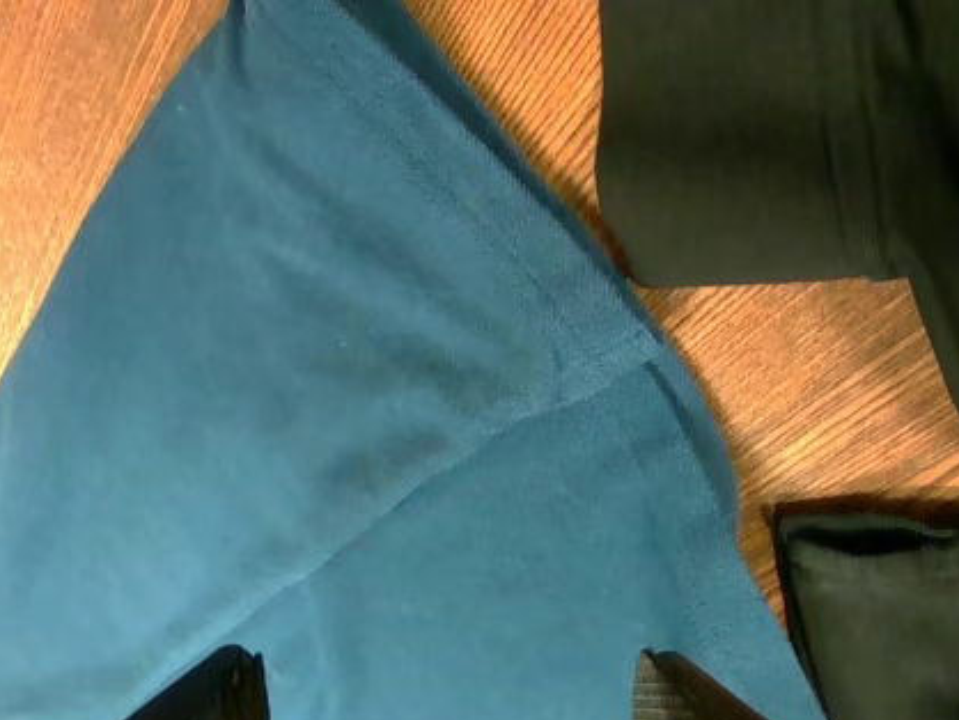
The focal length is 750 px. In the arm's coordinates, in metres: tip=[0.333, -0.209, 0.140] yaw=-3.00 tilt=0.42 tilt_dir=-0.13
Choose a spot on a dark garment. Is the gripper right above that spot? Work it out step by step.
Dark garment: pixel (939, 141)
Where the gripper would land: (646, 384)
Gap right in the picture ≈ 0.062 m
Gap up in the picture ≈ 0.069 m
Picture right, in the arm's axes = (cos(yaw), sin(yaw)) = (cos(-3.00), sin(-3.00)) = (-0.990, -0.141)
Picture up, in the arm's axes = (-sin(yaw), cos(yaw)) = (0.141, -0.990)
Move = gap right × picture right + gap up × picture up = 0.062 × (-0.990, -0.141) + 0.069 × (0.141, -0.990) = (-0.052, -0.077) m
Goal = tip + move = (0.333, -0.209) + (-0.052, -0.077) = (0.281, -0.286) m
Length of the move = √((-0.052)² + (-0.077)²) = 0.093 m
Lined up (within 0.02 m)? 0.093 ≥ 0.02, so no
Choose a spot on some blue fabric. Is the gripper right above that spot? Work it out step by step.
Blue fabric: pixel (342, 450)
Where the gripper would land: (646, 384)
Gap right in the picture ≈ -0.109 m
Gap up in the picture ≈ -0.040 m
Picture right, in the arm's axes = (cos(yaw), sin(yaw)) = (cos(-3.00), sin(-3.00)) = (-0.990, -0.141)
Picture up, in the arm's axes = (-sin(yaw), cos(yaw)) = (0.141, -0.990)
Move = gap right × picture right + gap up × picture up = -0.109 × (-0.990, -0.141) + (-0.040) × (0.141, -0.990) = (0.102, 0.055) m
Goal = tip + move = (0.333, -0.209) + (0.102, 0.055) = (0.435, -0.154) m
Length of the move = √(0.102² + 0.055²) = 0.116 m
Lined up (within 0.02 m)? 0.116 ≥ 0.02, so no
